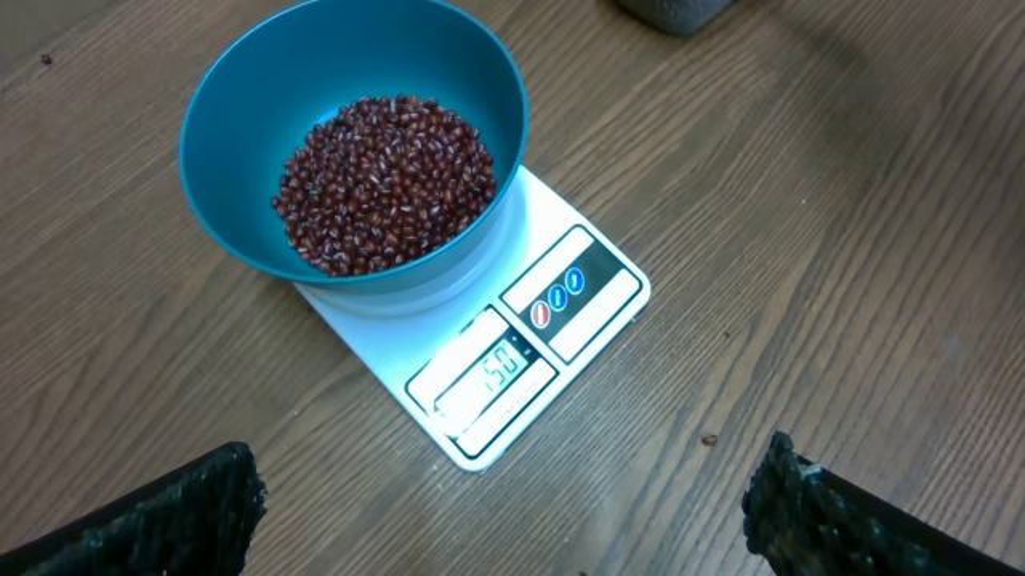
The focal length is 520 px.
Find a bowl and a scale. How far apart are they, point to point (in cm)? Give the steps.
Bowl: pixel (340, 50), depth ≈ 29.7 cm
Scale: pixel (474, 343), depth ≈ 29.2 cm
Difference across the image ≈ 18.5 cm
Depth difference = 29.7 - 29.2 = 0.5 cm
Distance = sqrt(difference across the image^2 + depth difference^2) = sqrt(18.5^2 + 0.5^2) = 18.5 cm
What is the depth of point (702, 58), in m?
0.384
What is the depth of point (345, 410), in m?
0.300
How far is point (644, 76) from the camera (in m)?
0.380
